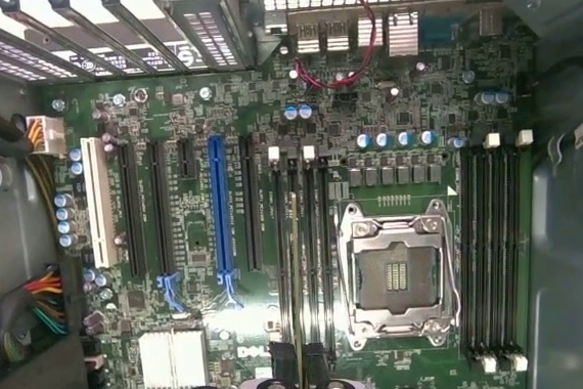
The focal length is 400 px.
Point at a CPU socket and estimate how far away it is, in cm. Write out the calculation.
Position in the image: (399, 291)
Opposite edges: (395, 216), (401, 335)
Size in the image = √((401 - 395)² + (335 - 216)²) = 119 px
True size ≈ 8.3 cm
Depth = focal length · true size / size in the image = 400 · 8.3 / 119 = 27.9 cm
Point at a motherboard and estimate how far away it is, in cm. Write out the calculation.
Position in the image: (244, 211)
Opposite edges: (59, 219), (529, 225)
Size in the image = √((529 - 59)² + (225 - 219)²) = 470 px
True size ≈ 32.0 cm
Depth = focal length · true size / size in the image = 400 · 32.0 / 470 = 27.2 cm
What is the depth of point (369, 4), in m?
0.221
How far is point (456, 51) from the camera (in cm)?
25.8
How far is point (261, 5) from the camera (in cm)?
21.6
